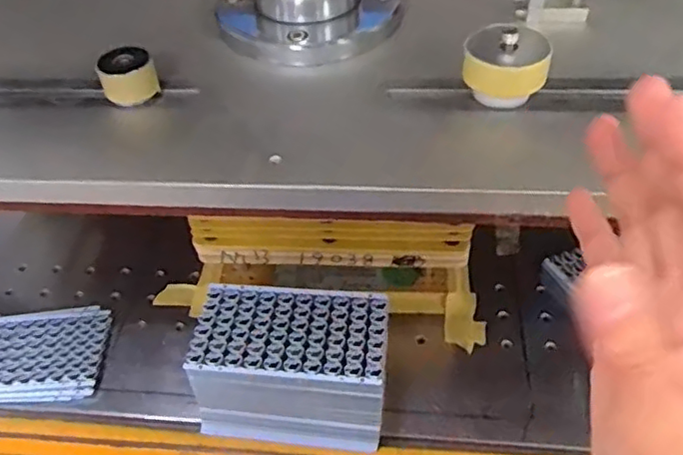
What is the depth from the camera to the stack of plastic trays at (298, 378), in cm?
39.8
